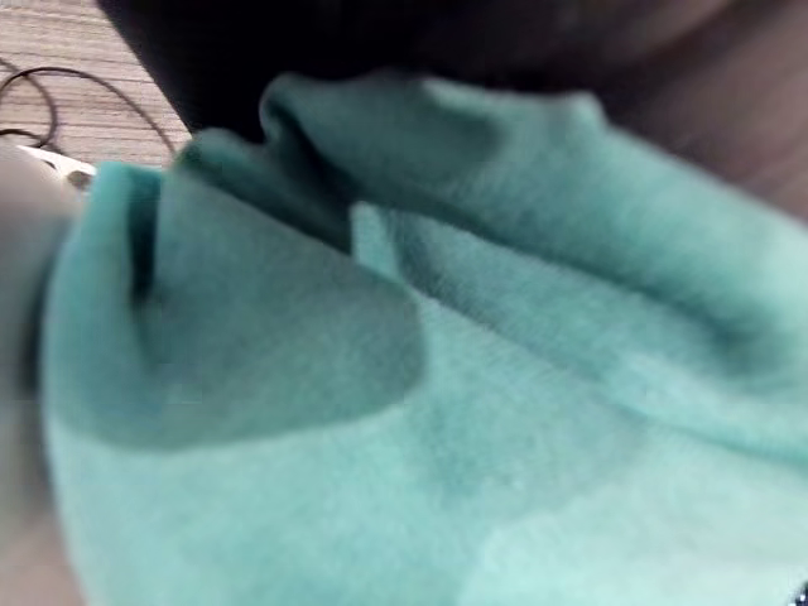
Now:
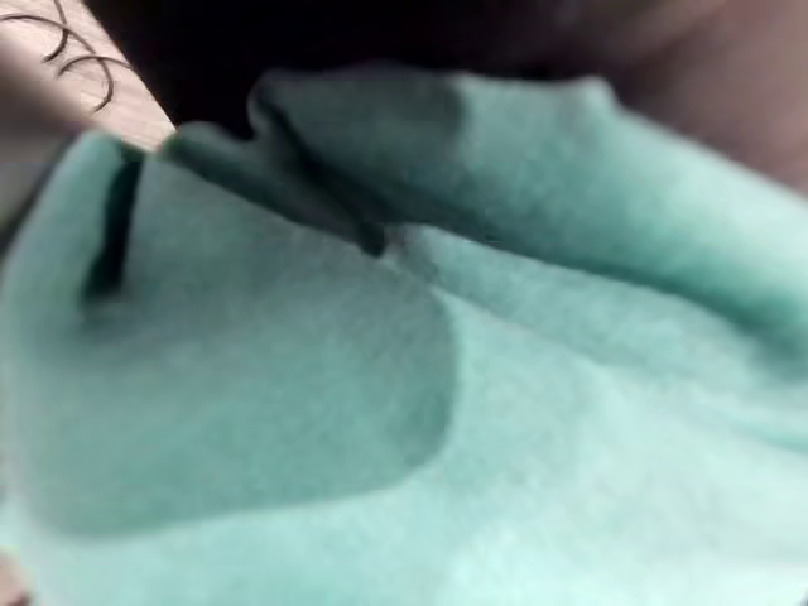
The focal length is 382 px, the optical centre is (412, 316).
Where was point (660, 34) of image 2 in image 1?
on the gripper
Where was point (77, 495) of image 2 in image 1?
out of view
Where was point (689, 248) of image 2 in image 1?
moved
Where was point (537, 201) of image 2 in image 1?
moved
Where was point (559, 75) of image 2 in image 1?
on the gripper
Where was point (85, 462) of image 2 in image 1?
out of view
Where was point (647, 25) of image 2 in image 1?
on the gripper
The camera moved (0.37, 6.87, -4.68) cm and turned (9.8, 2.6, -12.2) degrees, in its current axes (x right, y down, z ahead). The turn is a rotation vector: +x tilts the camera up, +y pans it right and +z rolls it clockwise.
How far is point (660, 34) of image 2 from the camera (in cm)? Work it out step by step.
Same point in image 1: it moves with the camera, so can't triangulate
Estimated depth ≈ 4.3 cm
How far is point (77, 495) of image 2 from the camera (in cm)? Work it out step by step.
Same point in image 1: out of view, so can't triangulate
Estimated depth ≈ 4.7 cm
